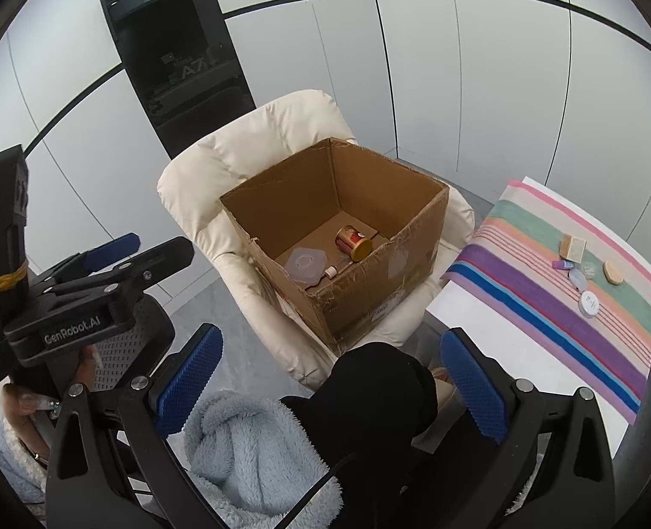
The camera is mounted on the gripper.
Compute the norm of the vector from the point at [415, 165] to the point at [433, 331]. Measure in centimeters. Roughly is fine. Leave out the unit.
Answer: 122
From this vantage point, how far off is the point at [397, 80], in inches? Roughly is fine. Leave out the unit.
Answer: 42
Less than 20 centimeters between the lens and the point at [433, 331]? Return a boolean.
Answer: False
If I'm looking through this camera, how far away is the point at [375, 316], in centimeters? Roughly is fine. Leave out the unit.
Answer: 44
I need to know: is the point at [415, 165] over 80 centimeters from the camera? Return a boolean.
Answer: True
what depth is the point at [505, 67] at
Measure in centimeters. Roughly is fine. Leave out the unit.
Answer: 59
